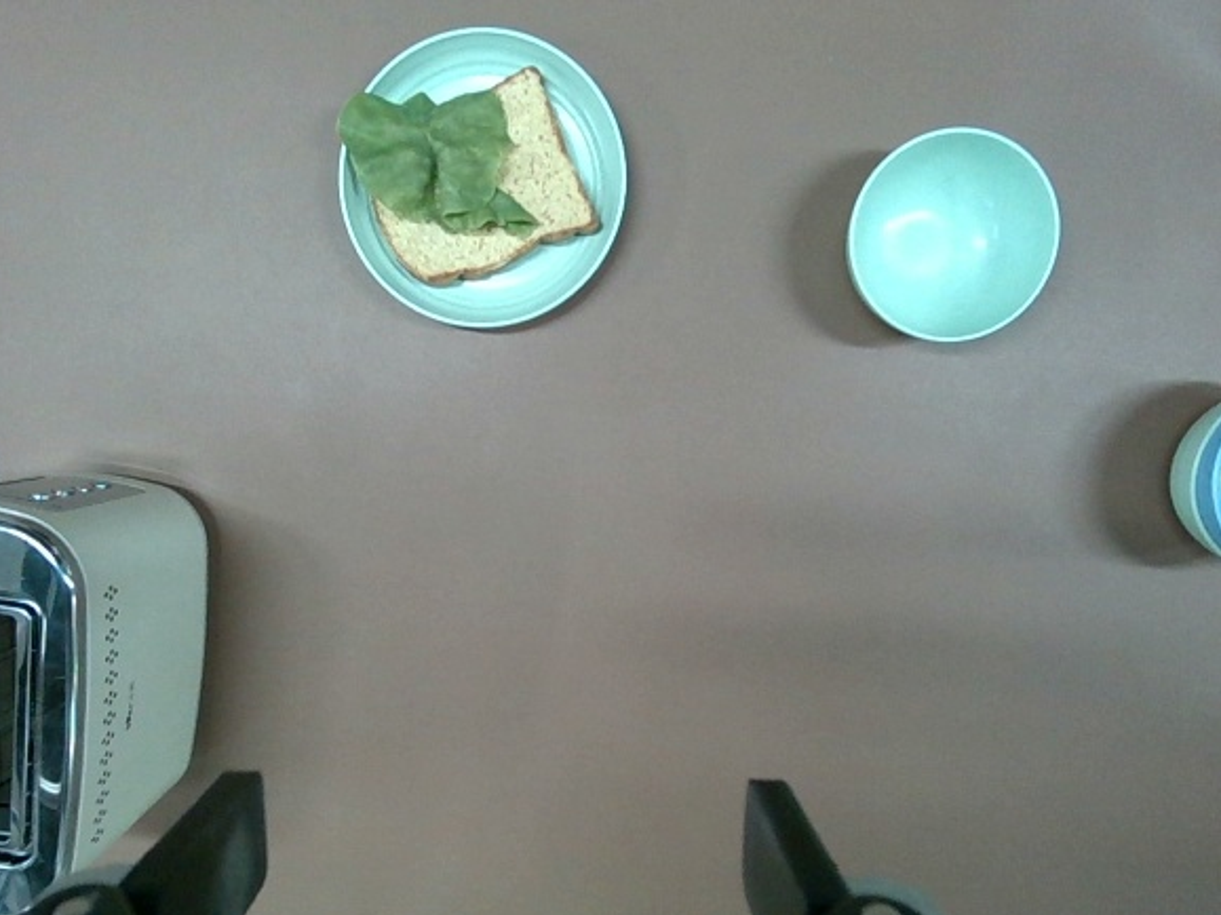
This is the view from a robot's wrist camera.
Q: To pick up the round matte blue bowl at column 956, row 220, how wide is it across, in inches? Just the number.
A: 5.2
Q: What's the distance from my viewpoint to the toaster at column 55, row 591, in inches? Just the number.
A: 17.8
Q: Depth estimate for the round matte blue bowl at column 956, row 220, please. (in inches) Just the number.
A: 22.2
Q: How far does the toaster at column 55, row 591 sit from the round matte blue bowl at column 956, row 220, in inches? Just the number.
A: 24.4
